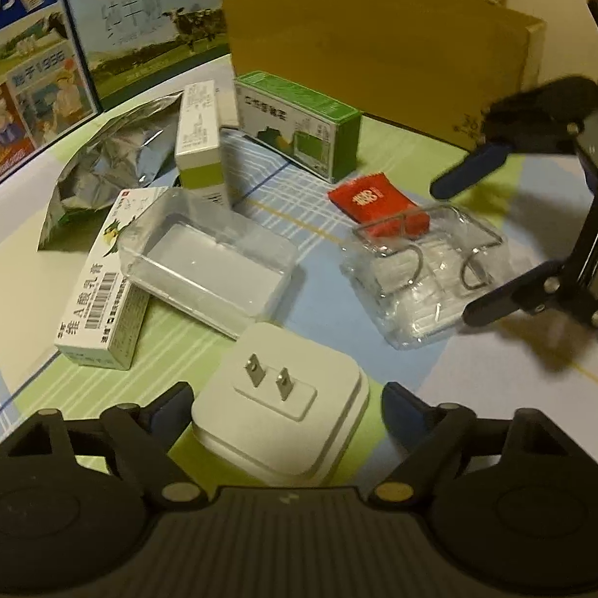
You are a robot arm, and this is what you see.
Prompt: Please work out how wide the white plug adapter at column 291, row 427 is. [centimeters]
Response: around 5.7 cm

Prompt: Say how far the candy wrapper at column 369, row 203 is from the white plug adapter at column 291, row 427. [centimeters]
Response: around 14.7 cm

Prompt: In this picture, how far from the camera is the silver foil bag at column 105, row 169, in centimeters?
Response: around 24.0 cm

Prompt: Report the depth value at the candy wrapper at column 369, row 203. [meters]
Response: around 0.213 m

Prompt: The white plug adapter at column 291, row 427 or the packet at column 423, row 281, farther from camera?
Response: the packet

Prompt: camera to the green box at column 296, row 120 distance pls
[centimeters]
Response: around 23.9 cm

